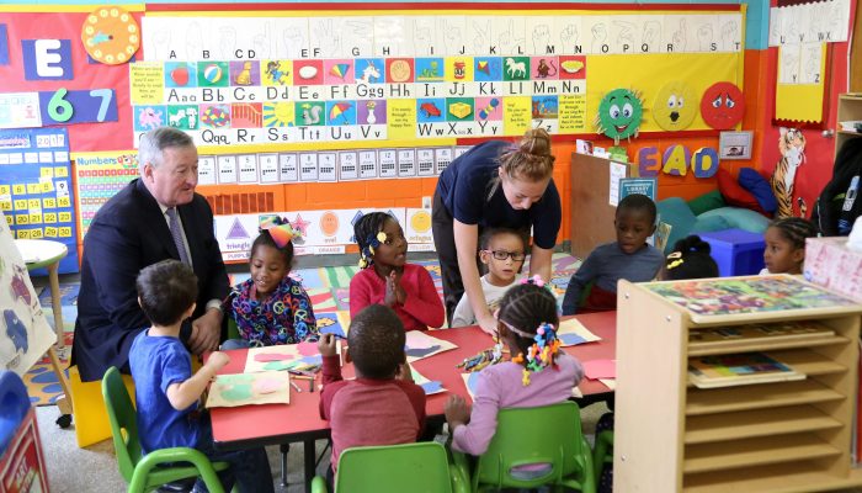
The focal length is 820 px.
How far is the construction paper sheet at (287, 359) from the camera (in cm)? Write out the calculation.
Opposite edges: (246, 357), (321, 357)
Real size ≈ 23.4 cm
Size in pixels = 321 − 246 = 75 px
Depth = focal length × real size ÷ size in pixels = 820 × 23.4 ÷ 75 = 255.8 cm
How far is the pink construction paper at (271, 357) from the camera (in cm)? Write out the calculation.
Opposite edges: (254, 358), (293, 357)
Real size ≈ 12.4 cm
Size in pixels = √((293 − 254)² + (358 − 357)²) = 39 px
Depth = focal length × real size ÷ size in pixels = 820 × 12.4 ÷ 39 = 260.7 cm
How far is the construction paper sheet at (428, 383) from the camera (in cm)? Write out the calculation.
Opposite edges: (410, 372), (446, 390)
Real size ≈ 11.2 cm
Size in pixels = √((446 − 410)² + (390 − 372)²) = 40 px
Depth = focal length × real size ÷ size in pixels = 820 × 11.2 ÷ 40 = 229.6 cm
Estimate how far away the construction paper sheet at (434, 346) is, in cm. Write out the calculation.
Opposite edges: (407, 359), (456, 344)
Real size ≈ 16.5 cm
Size in pixels = √((456 − 407)² + (359 − 344)²) = 51 px
Depth = focal length × real size ÷ size in pixels = 820 × 16.5 ÷ 51 = 265.3 cm
